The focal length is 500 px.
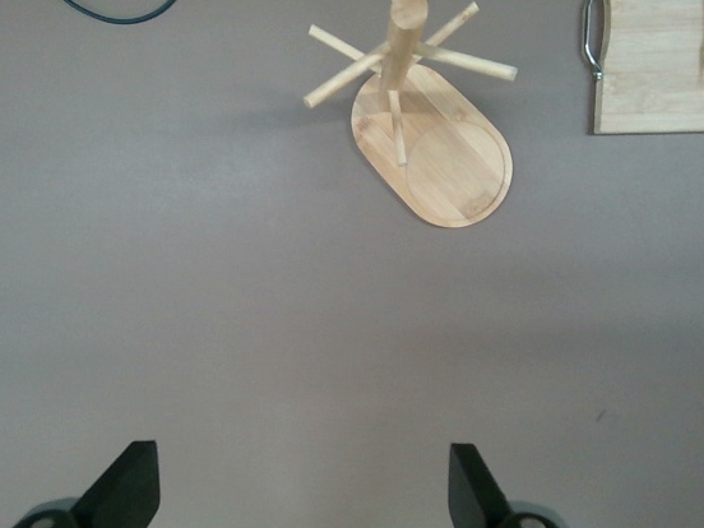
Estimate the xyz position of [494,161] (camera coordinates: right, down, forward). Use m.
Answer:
(0.172, -0.124, 0.610)

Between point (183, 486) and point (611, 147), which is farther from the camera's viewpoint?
point (183, 486)

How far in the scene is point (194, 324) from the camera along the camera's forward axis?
0.650 meters

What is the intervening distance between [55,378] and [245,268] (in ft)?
1.030

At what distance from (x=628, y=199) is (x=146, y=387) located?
2.204ft

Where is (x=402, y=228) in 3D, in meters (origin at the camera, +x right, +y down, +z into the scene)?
(0.063, -0.044, 0.631)

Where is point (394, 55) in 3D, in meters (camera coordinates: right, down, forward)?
(0.032, -0.158, 0.382)

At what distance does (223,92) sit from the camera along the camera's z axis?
0.617 m

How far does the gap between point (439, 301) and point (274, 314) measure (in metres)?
0.215

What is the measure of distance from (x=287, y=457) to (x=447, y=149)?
457 mm

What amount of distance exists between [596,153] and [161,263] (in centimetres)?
56.5

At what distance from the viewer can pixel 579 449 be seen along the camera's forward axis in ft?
2.160

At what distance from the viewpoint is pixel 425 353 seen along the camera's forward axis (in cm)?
64.8

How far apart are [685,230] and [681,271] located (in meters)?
0.051

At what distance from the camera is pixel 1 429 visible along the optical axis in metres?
0.672

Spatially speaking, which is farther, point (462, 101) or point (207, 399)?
point (207, 399)

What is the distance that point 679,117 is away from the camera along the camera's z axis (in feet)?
1.953

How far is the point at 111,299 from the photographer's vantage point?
2.126ft

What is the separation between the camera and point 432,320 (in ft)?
2.111

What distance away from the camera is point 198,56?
0.613m

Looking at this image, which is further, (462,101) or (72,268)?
(72,268)
